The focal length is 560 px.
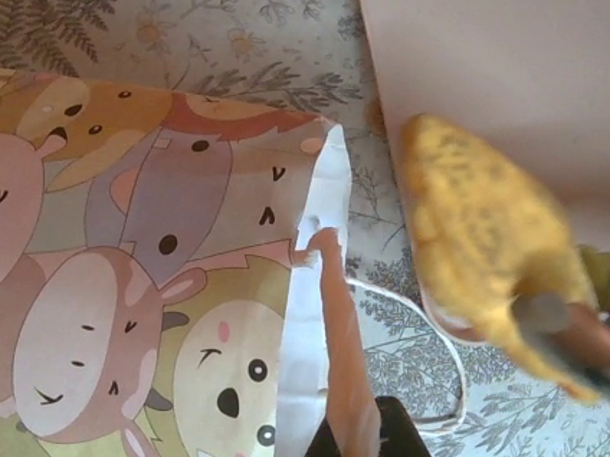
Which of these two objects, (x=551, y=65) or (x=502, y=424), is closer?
(x=502, y=424)

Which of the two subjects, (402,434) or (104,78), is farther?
(104,78)

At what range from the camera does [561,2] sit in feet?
1.258

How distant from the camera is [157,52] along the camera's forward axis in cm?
36.1

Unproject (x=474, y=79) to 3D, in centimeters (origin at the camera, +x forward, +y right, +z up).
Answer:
(37.2, 11.5, 10.1)

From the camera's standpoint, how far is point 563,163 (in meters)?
0.370

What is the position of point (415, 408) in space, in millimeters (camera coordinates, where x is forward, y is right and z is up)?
(349, 70, -114)

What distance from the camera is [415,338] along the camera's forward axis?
353 millimetres

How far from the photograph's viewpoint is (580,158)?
1.219 ft

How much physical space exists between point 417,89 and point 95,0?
0.694 ft

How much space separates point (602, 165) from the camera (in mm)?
372

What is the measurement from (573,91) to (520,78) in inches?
1.58

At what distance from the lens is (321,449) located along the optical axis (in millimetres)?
71

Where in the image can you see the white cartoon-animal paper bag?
(111, 318)

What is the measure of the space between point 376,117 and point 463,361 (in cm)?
16.9

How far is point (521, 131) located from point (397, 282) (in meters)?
0.134

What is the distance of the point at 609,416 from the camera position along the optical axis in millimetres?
357

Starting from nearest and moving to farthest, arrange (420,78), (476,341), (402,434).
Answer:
(402,434) → (476,341) → (420,78)
